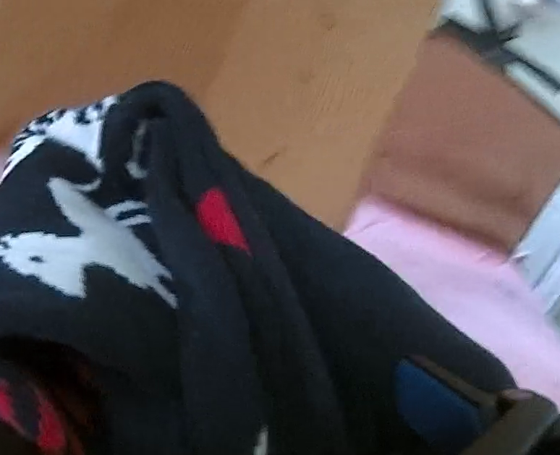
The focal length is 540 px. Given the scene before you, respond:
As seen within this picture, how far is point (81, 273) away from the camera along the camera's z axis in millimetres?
88

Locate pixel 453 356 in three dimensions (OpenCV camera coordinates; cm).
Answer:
(4.2, 3.1, 12.3)

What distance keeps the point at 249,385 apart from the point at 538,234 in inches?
29.10

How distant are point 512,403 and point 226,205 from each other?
70 mm

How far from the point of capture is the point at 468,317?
0.491 meters

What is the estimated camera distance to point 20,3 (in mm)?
351

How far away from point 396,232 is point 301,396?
48.9 centimetres

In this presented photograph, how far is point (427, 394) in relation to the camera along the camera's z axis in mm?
114

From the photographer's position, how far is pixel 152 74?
1.386 ft

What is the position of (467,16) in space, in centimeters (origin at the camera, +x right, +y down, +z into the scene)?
(19.7, -22.0, 50.6)

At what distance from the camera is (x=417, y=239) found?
1.929 feet

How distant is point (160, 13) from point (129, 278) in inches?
14.25

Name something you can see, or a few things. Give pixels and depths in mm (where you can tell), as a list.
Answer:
- dark navy knit garment [111, 248]
- brown cushion [472, 147]: 585 mm

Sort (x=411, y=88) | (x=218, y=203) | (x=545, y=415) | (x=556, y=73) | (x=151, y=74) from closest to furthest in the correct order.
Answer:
(x=545, y=415) → (x=218, y=203) → (x=151, y=74) → (x=411, y=88) → (x=556, y=73)

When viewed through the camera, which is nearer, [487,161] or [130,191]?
[130,191]

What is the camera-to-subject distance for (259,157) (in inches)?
19.61

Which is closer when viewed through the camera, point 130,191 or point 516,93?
point 130,191

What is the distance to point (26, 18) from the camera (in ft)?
1.178
